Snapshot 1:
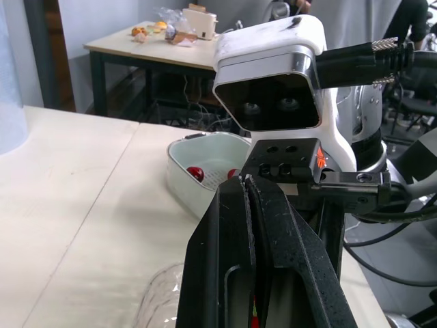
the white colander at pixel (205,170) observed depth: 48.0 cm
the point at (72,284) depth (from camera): 29.0 cm
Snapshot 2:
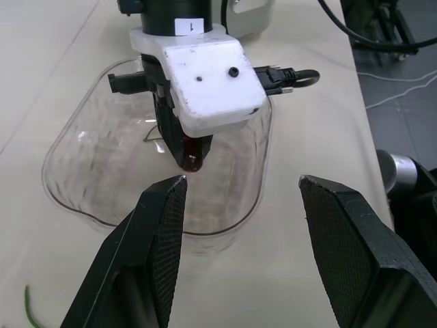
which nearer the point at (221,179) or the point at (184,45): the point at (184,45)
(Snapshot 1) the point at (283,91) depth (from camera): 10.5 cm
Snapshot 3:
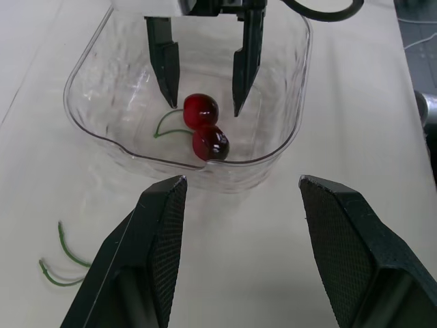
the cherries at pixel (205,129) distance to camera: 21.8 cm
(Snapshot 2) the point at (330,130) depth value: 30.2 cm
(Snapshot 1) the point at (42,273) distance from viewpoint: 29.7 cm
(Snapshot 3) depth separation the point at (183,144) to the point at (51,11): 7.1 cm
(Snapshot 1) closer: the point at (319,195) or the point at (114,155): the point at (319,195)
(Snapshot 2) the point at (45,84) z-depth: 32.3 cm
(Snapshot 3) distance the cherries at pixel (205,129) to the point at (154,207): 15.3 cm
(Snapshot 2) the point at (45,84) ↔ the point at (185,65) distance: 27.7 cm
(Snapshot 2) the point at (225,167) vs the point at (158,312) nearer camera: the point at (158,312)
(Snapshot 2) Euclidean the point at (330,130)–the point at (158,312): 28.4 cm
